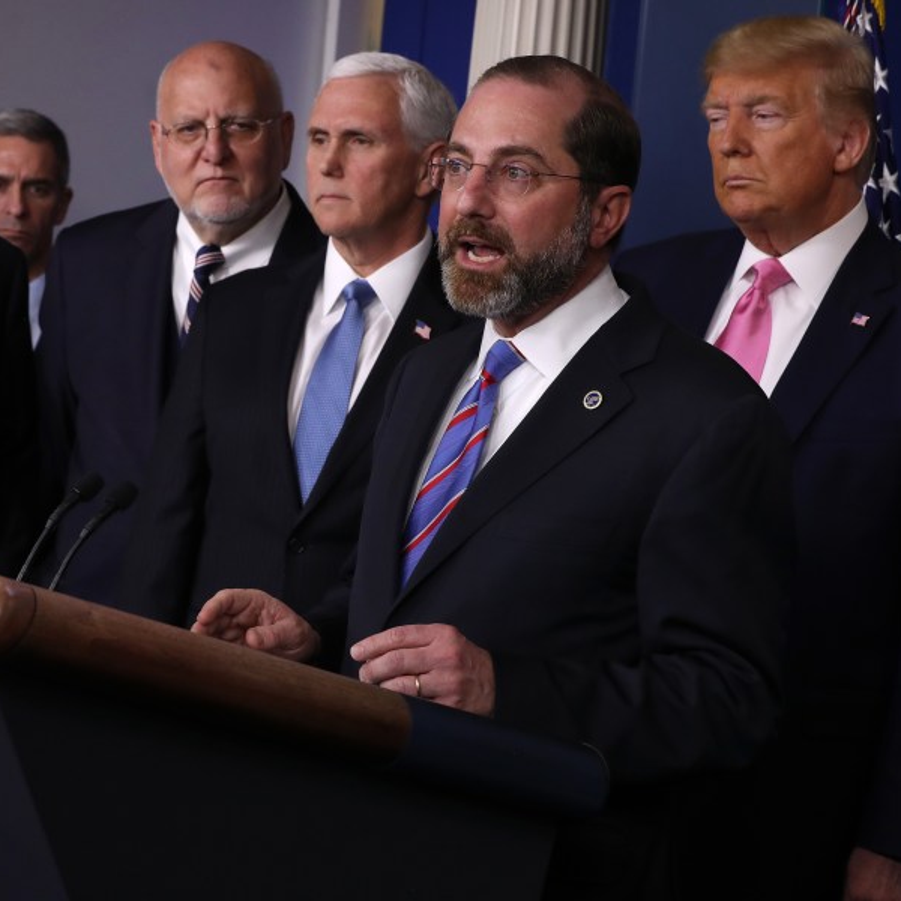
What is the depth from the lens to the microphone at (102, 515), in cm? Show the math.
Opposite edges: (134, 484), (46, 586)
Real size across the view ≈ 18.5 cm
Size in pixels = √((134 − 46)² + (586 − 484)²) = 135 px
Focal length ≈ 1840 px
Distance = focal length × real size ÷ size in pixels = 1840 × 18.5 ÷ 135 = 252.1 cm
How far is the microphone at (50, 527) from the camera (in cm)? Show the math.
Opposite edges: (98, 476), (14, 578)
Real size across the view ≈ 18.3 cm
Size in pixels = √((98 − 14)² + (578 − 476)²) = 132 px
Distance = focal length × real size ÷ size in pixels = 1840 × 18.3 ÷ 132 = 255.1 cm
